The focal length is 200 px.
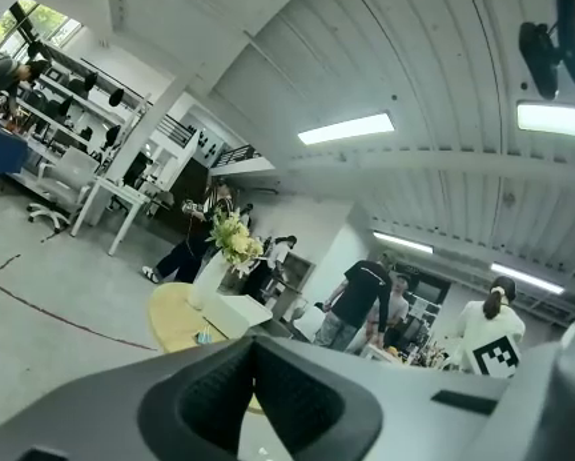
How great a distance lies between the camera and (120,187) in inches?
68.59

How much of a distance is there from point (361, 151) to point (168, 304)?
2.906 metres

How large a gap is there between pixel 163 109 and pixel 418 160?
345.3cm

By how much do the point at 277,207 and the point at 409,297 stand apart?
4080mm

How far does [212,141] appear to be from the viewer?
5.489 metres

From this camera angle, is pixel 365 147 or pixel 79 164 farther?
pixel 365 147

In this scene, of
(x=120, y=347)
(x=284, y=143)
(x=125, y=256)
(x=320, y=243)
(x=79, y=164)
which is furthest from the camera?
(x=320, y=243)

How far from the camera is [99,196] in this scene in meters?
2.036

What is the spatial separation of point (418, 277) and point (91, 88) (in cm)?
717.8

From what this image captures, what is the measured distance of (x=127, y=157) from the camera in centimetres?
223.2

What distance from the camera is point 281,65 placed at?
1910 millimetres

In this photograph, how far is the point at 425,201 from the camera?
2833mm

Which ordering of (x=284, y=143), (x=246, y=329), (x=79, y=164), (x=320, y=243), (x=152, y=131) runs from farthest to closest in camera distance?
(x=320, y=243) → (x=284, y=143) → (x=152, y=131) → (x=79, y=164) → (x=246, y=329)

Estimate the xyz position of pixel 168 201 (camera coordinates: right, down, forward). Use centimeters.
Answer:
(-254.6, -64.6, 381.0)

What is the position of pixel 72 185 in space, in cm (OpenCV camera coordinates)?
(-228.4, -52.3, 139.0)

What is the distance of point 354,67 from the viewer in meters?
1.584

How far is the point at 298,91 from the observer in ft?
7.055

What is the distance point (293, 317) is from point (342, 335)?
53.71 inches

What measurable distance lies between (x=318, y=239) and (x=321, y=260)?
47.5 cm

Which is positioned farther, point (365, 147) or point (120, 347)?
point (365, 147)

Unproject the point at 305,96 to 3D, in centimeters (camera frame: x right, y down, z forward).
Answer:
(26.7, -162.1, 221.8)

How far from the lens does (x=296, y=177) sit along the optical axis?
14.393 feet
